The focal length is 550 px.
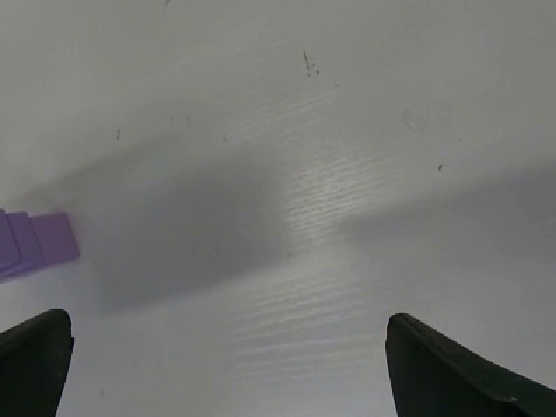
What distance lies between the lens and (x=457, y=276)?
0.842 feet

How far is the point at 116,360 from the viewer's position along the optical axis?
32.9 cm

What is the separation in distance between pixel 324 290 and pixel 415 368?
156 millimetres

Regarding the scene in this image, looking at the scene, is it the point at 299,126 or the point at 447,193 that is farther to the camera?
the point at 299,126

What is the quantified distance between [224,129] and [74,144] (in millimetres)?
100

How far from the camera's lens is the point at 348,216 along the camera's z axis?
0.272m

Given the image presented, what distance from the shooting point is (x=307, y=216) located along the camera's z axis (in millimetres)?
280

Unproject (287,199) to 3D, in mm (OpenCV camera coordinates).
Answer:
(5, -4, 282)

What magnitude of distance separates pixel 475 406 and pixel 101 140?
0.275 metres

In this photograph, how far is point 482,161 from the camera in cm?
25.0

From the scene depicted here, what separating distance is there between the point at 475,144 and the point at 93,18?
21.7 cm

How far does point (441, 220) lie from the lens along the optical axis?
0.258 metres

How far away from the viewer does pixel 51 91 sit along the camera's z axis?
32.8cm

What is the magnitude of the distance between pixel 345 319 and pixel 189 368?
0.099m

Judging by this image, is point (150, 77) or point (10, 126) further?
point (10, 126)

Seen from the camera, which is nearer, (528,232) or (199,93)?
(528,232)

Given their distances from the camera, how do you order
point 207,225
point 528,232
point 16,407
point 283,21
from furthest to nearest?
point 207,225, point 283,21, point 528,232, point 16,407

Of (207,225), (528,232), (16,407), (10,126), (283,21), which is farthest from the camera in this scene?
(10,126)

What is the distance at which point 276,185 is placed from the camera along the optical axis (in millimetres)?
284

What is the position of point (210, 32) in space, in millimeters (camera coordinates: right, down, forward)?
(-35, -90, 290)

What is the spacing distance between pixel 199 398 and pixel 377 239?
139mm

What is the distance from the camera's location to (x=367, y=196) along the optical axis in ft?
0.880

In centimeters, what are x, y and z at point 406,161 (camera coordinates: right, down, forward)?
(5.9, -2.1, 26.1)
